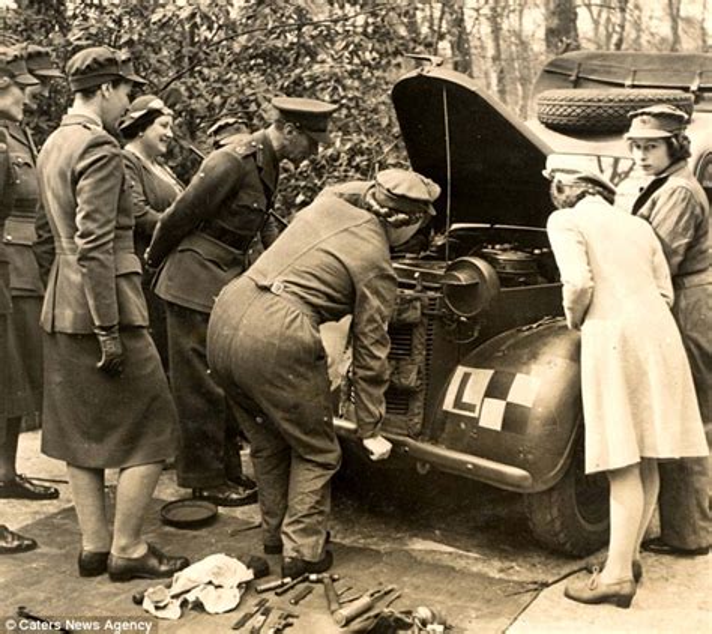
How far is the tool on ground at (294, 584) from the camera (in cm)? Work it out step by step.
Edges: (275, 594), (308, 574)
Real size ≈ 15.3 cm
Size in pixels = √((308 − 275)² + (594 − 574)²) = 39 px
Focal length ≈ 1060 px
Depth = focal length × real size ÷ size in pixels = 1060 × 15.3 ÷ 39 = 415.8 cm
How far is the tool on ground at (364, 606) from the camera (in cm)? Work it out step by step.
Edges: (334, 622), (394, 586)
Real size ≈ 25.4 cm
Size in pixels = √((394 − 334)² + (622 − 586)²) = 70 px
Depth = focal length × real size ÷ size in pixels = 1060 × 25.4 ÷ 70 = 384.6 cm
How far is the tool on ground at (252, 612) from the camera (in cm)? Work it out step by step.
Edges: (232, 630), (267, 598)
Real size ≈ 17.5 cm
Size in pixels = √((267 − 232)² + (630 − 598)²) = 47 px
Depth = focal length × real size ÷ size in pixels = 1060 × 17.5 ÷ 47 = 394.7 cm
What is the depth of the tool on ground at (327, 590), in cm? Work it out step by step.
Edges: (312, 574), (335, 612)
Real size ≈ 17.3 cm
Size in pixels = √((335 − 312)² + (612 − 574)²) = 44 px
Depth = focal length × real size ÷ size in pixels = 1060 × 17.3 ÷ 44 = 416.8 cm
